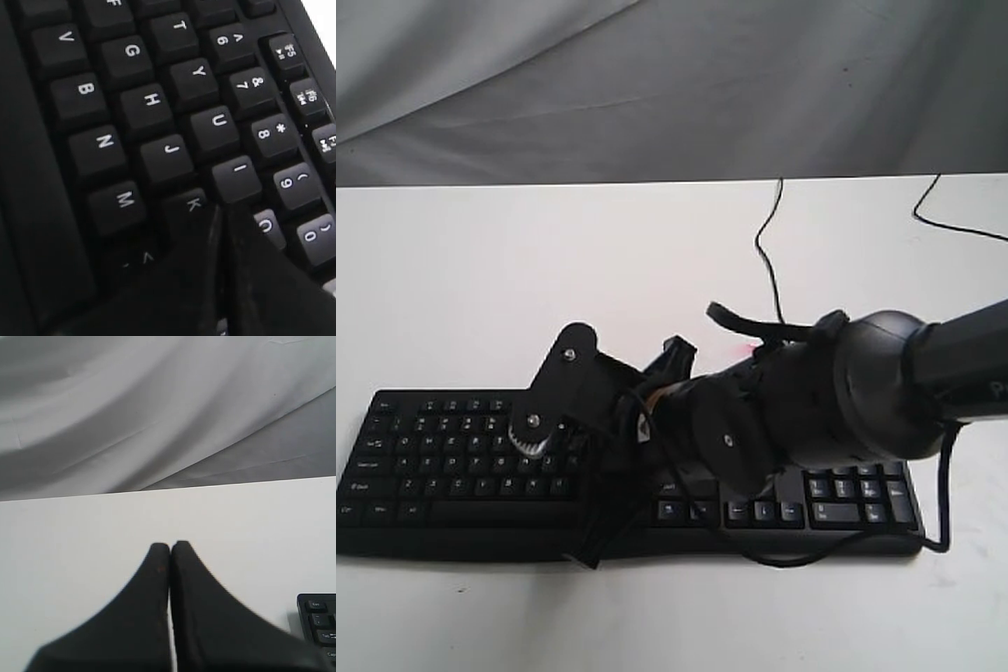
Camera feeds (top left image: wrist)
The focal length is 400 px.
Do we move right or left to line up with the keyboard at pixel (132, 51)?
For the keyboard at pixel (132, 51), it's left.
in my own camera frame should I move up or down so I'm pointing straight at the keyboard at pixel (132, 51)
Up, in the camera frame.
Forward gap along the gripper's axis between gripper tips and the keyboard at pixel (132, 51)? Roughly is fine.
About 4 cm along the axis.
